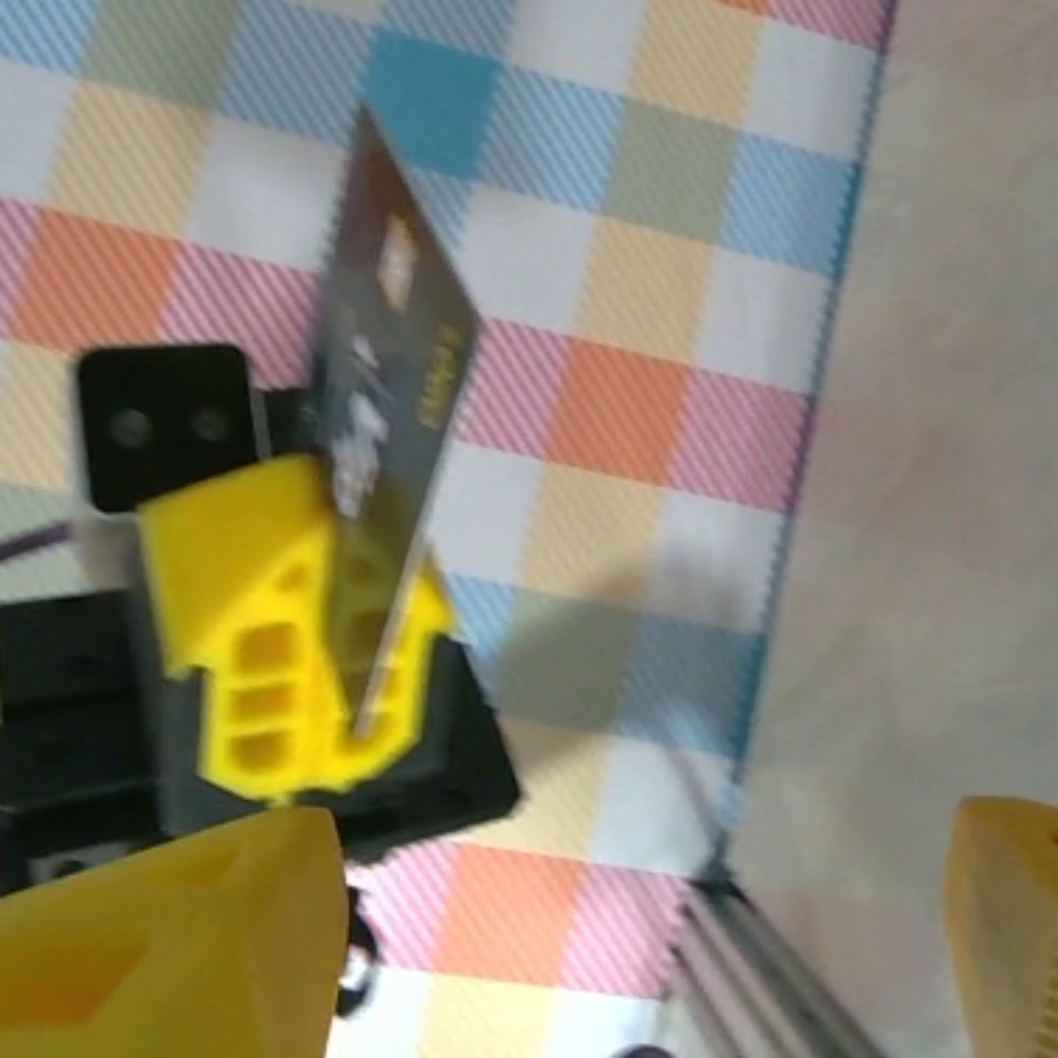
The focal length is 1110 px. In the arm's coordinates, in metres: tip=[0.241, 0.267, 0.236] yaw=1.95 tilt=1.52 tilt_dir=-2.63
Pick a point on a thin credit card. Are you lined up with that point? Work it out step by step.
Thin credit card: at (395, 316)
Spot straight below the gripper: right of the picture
Error right in the picture ≈ -0.002 m
Error up in the picture ≈ 0.082 m
Picture right, in the arm's axes = (cos(yaw), sin(yaw)) = (cos(1.95), sin(1.95)) = (-0.370, 0.929)
Picture up, in the arm's axes = (-sin(yaw), cos(yaw)) = (-0.929, -0.370)
Move = error right * picture right + error up * picture up = -0.002 * (-0.370, 0.929) + 0.082 * (-0.929, -0.370) = (-0.075, -0.032) m
Goal = tip + move = (0.241, 0.267) + (-0.075, -0.032) = (0.166, 0.235) m
Length of the move = sqrt((-0.075)^2 + (-0.032)^2) = 0.082 m
Lined up (within 0.02 m)? 0.082 >= 0.02, so no
